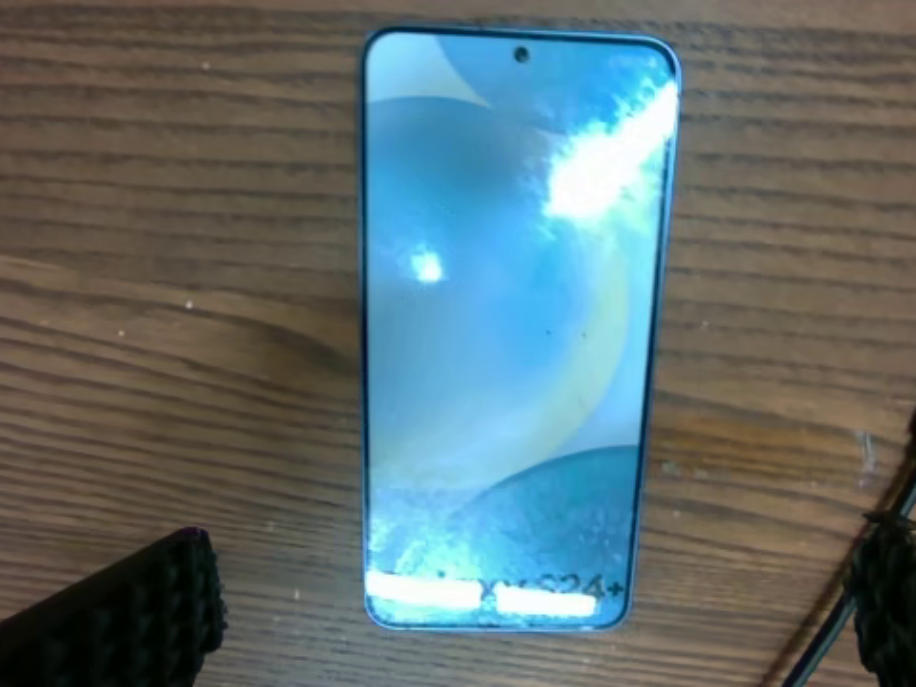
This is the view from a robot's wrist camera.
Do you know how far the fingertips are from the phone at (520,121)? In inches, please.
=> 3.9 inches from the fingertips.
